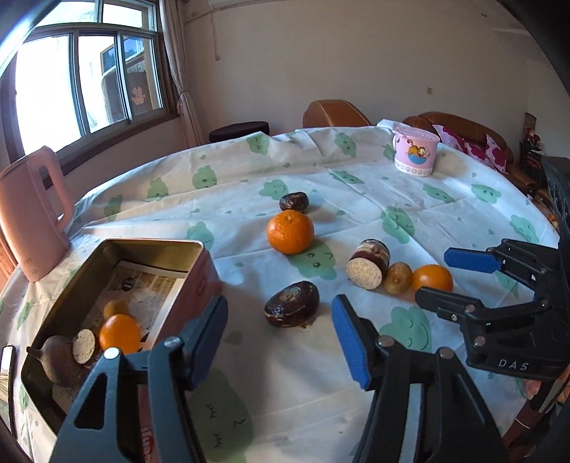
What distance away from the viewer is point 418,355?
0.066 metres

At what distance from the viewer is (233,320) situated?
161mm

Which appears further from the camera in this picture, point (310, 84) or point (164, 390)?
point (310, 84)

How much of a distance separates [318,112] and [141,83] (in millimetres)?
1643

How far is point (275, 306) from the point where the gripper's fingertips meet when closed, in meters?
0.019

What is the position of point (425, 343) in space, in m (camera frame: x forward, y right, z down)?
(0.125, 0.111, 0.075)

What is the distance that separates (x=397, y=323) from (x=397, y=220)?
0.468 ft

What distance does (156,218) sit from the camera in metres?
0.293

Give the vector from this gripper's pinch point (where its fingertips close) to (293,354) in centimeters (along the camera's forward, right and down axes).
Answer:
(0.5, 1.0, 4.2)

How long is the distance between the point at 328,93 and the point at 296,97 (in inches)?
14.36

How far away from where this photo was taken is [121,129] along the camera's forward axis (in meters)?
1.135

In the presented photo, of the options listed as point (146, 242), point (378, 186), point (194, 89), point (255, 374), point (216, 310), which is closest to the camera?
point (216, 310)

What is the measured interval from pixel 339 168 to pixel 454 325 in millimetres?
327

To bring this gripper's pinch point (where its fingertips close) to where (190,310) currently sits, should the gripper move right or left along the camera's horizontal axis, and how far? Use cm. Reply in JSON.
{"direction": "left", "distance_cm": 6.1}

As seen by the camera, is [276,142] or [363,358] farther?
[276,142]

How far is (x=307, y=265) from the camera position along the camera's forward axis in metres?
0.203

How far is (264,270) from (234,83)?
2497mm

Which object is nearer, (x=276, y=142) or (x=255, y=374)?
(x=255, y=374)

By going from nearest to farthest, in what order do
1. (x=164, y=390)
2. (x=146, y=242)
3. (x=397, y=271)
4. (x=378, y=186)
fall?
(x=164, y=390), (x=397, y=271), (x=146, y=242), (x=378, y=186)

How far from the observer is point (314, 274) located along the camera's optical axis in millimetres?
193

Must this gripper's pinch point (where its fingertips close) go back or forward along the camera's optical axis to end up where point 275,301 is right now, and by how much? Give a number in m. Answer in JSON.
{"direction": "forward", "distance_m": 0.021}

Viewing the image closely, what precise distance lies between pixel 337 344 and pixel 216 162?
35.0cm

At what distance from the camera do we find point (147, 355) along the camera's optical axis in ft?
0.219

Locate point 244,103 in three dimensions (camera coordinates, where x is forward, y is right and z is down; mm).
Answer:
(2039, -378, -1553)

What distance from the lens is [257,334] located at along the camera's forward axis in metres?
0.151

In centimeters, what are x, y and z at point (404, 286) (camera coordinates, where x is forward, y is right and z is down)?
(15.3, 10.2, 3.5)

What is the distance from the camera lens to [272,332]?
5.95 inches
